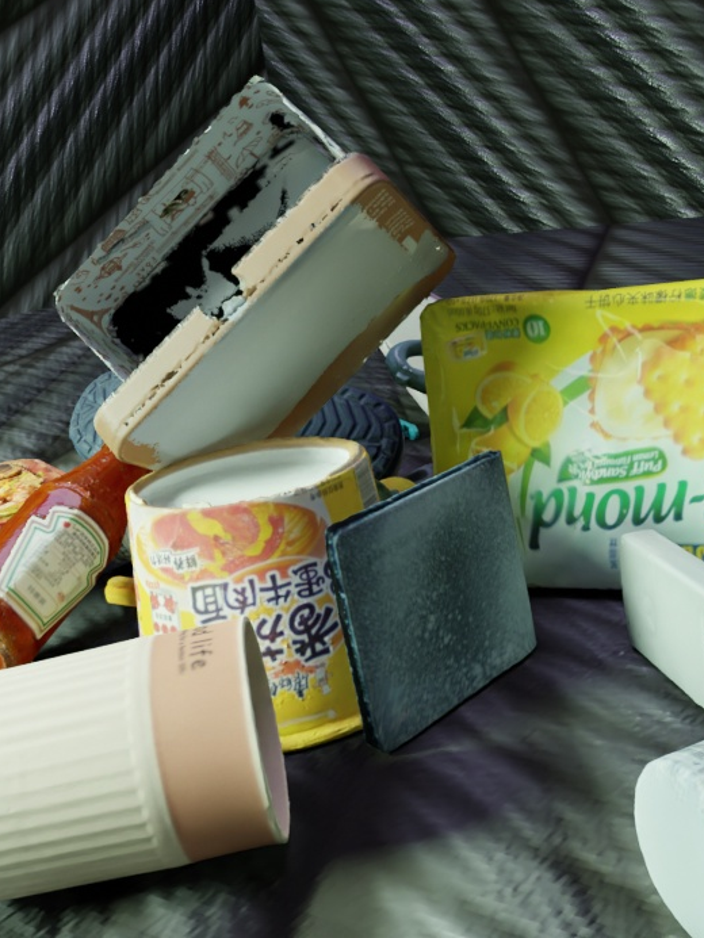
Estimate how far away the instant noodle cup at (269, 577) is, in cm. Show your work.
Edges: (289, 439), (289, 752)
Physical span ≈ 14.3 cm
Span in pixels = 752 - 439 = 313 px
Focal length ≈ 1240 px
Distance = focal length · physical span / span in pixels = 1240 · 14.3 / 313 = 56.7 cm
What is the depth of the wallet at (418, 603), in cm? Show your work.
Edges: (496, 453), (379, 749)
Physical span ≈ 13.8 cm
Span in pixels = √((496 - 379)² + (749 - 453)²) = 318 px
Distance = focal length · physical span / span in pixels = 1240 · 13.8 / 318 = 53.8 cm
